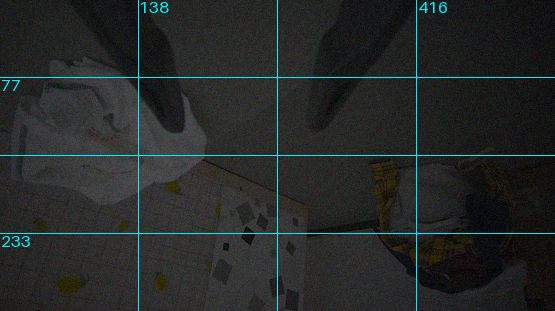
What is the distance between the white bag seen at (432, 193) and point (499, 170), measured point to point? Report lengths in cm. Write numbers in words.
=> twenty-eight centimetres
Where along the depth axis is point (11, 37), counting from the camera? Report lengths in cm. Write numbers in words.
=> twenty-nine centimetres
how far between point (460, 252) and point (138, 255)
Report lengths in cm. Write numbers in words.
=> one hundred eight centimetres
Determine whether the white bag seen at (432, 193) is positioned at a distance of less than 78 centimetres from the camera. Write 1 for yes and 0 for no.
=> 0
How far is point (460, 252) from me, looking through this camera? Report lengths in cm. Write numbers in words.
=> one hundred seven centimetres
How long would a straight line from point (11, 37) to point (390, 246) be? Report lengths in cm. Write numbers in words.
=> one hundred twenty-five centimetres
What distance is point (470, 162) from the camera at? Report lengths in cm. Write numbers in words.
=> one hundred twenty-four centimetres
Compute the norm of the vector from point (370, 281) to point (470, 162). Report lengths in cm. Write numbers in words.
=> eighty-five centimetres
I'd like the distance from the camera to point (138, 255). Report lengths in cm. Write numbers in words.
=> one hundred three centimetres
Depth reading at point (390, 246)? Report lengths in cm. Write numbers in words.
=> one hundred twenty-one centimetres
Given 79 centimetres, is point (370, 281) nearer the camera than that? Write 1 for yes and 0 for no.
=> 0
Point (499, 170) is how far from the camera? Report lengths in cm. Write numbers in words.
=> one hundred twenty-two centimetres
